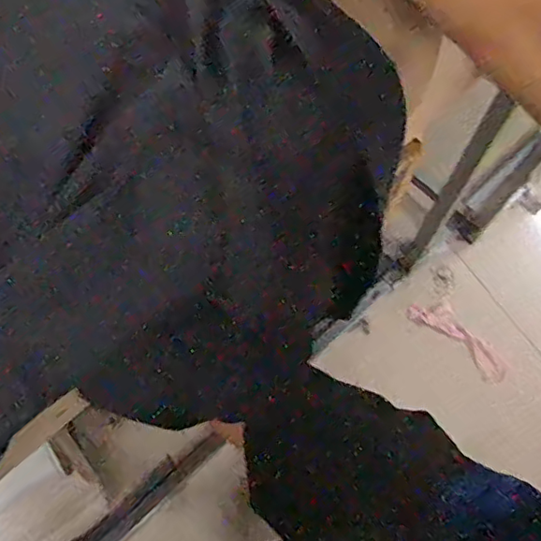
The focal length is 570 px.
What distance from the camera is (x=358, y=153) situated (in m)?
0.452

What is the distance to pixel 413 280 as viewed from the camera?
4.023ft

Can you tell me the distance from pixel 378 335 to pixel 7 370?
0.886 metres

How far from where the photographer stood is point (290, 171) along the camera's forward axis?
0.475 meters

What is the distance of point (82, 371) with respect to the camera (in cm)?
44.5

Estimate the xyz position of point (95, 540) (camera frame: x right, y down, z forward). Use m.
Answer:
(-0.299, 0.461, 0.975)

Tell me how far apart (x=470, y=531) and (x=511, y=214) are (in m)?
0.859

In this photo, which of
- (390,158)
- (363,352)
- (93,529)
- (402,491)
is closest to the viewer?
(390,158)

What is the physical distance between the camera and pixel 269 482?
55.8cm

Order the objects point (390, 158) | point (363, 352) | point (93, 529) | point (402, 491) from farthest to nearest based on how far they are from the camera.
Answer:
point (363, 352)
point (93, 529)
point (402, 491)
point (390, 158)

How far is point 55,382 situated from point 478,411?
0.943 meters

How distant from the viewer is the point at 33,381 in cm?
41.3

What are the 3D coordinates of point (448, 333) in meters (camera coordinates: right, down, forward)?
(0.372, 0.132, 1.193)

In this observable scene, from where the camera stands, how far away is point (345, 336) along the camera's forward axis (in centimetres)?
117.4

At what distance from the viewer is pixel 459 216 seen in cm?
125.0

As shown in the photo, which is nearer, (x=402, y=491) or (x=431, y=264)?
(x=402, y=491)

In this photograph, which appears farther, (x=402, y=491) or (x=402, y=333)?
(x=402, y=333)

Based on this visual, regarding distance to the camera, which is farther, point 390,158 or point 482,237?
point 482,237

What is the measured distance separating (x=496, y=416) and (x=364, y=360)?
0.283 metres

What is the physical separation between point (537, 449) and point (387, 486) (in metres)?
0.733

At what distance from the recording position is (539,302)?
1.213m

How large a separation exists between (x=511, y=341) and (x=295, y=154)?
92.0cm

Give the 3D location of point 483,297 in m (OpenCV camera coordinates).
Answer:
(0.462, 0.058, 1.241)
